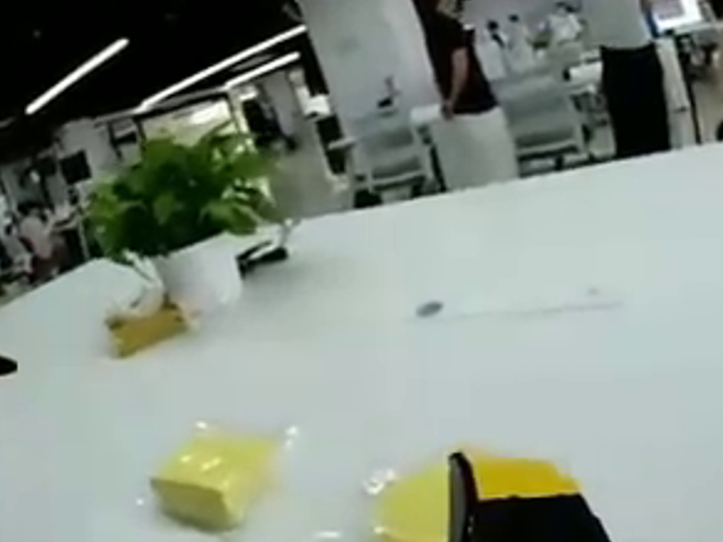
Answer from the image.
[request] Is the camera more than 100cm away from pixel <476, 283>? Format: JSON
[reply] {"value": false}
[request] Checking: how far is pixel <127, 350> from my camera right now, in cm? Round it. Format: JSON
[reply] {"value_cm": 81}
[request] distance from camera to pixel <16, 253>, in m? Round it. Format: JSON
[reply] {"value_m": 4.82}
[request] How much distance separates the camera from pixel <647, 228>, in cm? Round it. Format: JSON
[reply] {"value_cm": 67}
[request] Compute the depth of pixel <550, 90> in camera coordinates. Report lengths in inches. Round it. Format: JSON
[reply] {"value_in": 120}
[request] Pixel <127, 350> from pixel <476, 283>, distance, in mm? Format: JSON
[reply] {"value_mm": 567}
